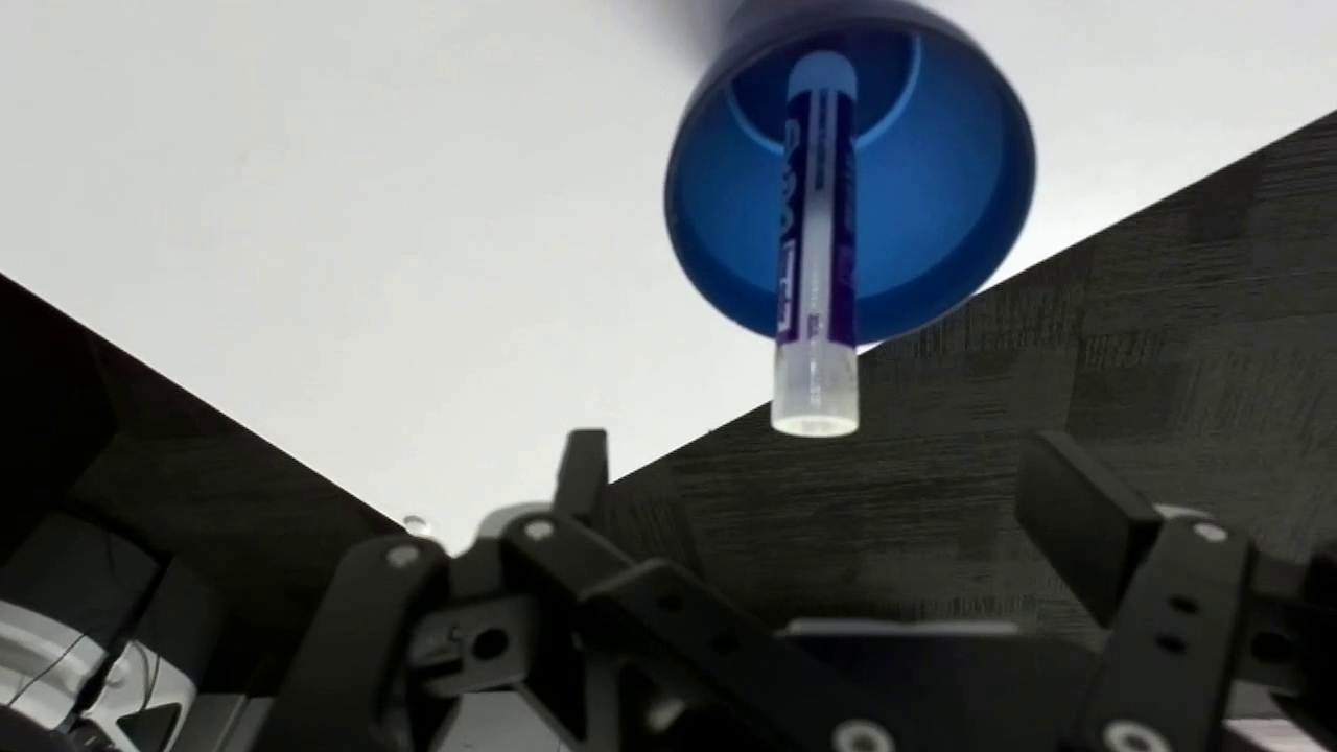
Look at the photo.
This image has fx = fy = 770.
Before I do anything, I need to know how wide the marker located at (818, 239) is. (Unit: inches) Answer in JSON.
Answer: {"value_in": 0.7}
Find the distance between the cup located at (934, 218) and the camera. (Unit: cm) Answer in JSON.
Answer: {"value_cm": 18.6}
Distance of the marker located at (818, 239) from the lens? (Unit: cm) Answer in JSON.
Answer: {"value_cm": 17.3}
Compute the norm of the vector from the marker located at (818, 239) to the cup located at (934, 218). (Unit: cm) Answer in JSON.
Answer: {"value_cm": 3.4}
